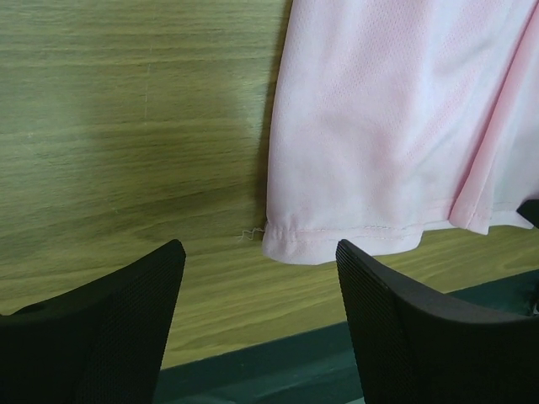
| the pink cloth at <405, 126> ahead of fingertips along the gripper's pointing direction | 2.7 in |
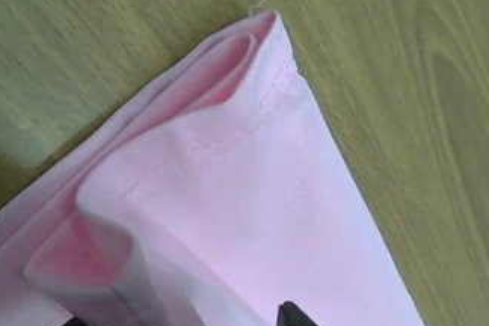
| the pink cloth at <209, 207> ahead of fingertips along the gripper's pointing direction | 1.5 in |
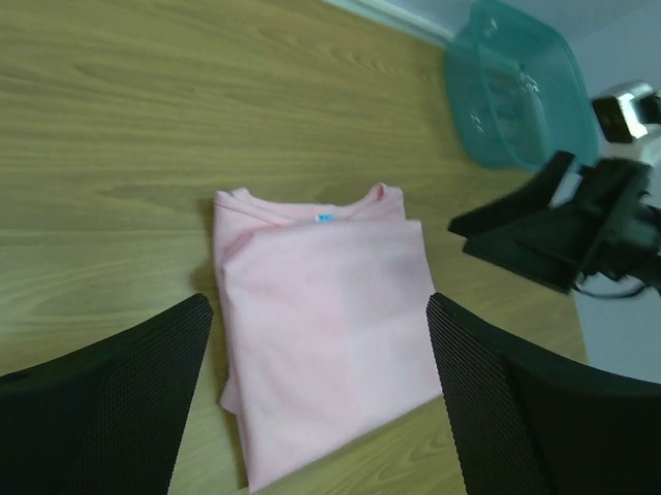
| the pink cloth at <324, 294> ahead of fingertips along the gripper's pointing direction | 4.6 in |
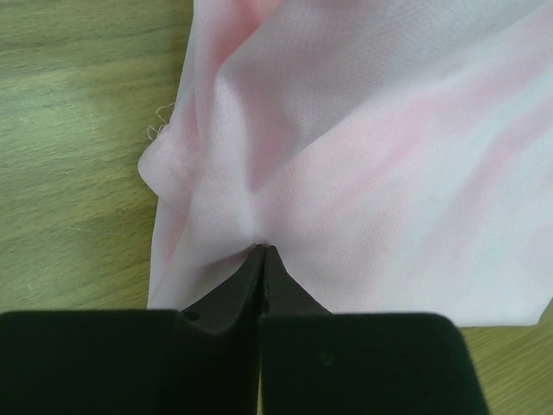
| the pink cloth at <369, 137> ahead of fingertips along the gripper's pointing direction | 1.4 in |
